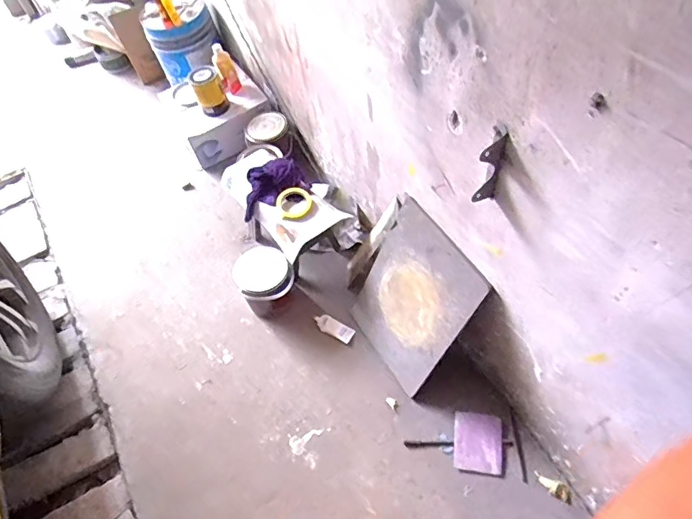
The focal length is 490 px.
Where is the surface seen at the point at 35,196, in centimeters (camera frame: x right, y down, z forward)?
(-122.8, -24.8, 195.2)

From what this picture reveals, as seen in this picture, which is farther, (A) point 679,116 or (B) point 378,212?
(B) point 378,212

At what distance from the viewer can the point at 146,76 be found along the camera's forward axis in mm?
2312

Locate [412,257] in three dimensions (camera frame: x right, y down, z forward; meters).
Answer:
(0.165, -0.004, 1.227)

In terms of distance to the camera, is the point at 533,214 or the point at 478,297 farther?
the point at 478,297

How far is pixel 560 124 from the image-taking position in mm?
658

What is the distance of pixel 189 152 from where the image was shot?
6.347 ft

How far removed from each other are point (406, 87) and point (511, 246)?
36.8cm

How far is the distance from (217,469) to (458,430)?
24.77 inches

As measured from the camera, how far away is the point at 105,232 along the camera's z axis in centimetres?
180.3

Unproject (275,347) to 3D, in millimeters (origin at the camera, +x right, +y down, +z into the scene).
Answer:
(-206, 258, 1443)

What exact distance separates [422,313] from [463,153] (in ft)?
1.507

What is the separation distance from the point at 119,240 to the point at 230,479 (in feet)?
3.135

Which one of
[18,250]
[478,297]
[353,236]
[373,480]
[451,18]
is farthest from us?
[18,250]

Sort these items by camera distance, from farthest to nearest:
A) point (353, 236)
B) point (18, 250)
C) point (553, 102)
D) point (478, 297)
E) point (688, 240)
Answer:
point (18, 250) > point (353, 236) > point (478, 297) > point (553, 102) > point (688, 240)

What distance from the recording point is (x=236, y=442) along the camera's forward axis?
1312 mm

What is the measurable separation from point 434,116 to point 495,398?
2.513ft

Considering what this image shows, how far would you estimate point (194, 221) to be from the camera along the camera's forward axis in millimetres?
1762

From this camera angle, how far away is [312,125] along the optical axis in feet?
5.431

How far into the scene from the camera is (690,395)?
26.97 inches

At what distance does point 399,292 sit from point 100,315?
0.967 m

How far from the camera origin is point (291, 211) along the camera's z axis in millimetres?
1416

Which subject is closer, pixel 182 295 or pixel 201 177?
pixel 182 295
